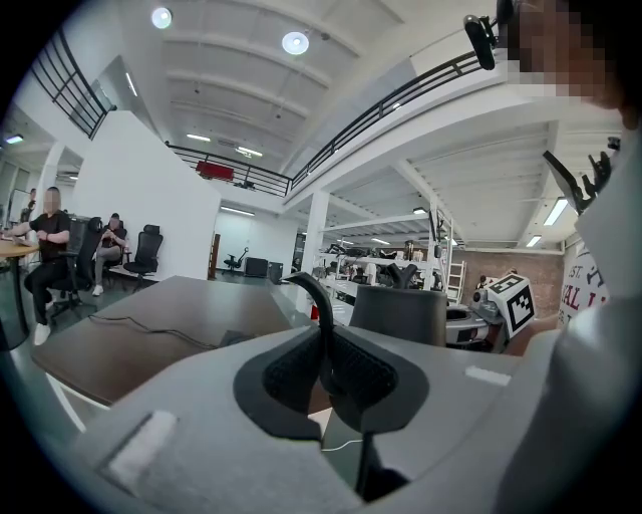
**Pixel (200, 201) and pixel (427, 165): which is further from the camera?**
pixel (200, 201)

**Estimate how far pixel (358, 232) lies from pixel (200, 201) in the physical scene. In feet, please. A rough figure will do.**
9

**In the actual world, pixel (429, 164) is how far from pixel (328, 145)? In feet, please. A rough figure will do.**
8

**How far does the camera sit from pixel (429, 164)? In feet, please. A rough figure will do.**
5

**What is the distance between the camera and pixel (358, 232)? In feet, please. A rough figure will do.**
7

